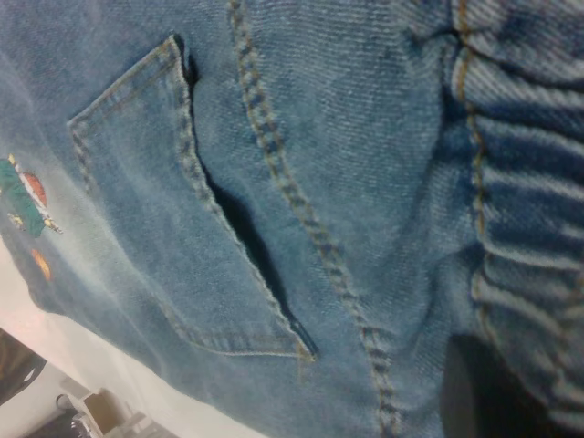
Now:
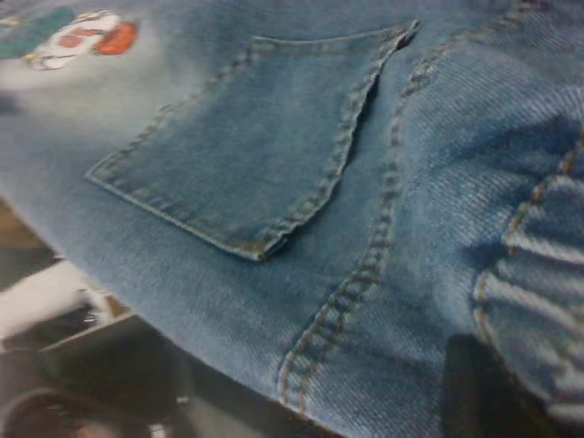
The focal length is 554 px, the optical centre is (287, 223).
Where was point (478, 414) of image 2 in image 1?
on the gripper
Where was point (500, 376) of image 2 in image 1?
on the gripper
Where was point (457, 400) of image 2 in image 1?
on the gripper
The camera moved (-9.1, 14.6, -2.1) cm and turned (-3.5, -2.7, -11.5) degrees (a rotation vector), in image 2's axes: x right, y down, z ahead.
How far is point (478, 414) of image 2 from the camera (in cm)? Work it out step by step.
Match in image 1: it moves with the camera, so can't triangulate
Estimated depth ≈ 9.1 cm
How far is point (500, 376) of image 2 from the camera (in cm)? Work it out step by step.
Match in image 1: it moves with the camera, so can't triangulate
Estimated depth ≈ 10.3 cm
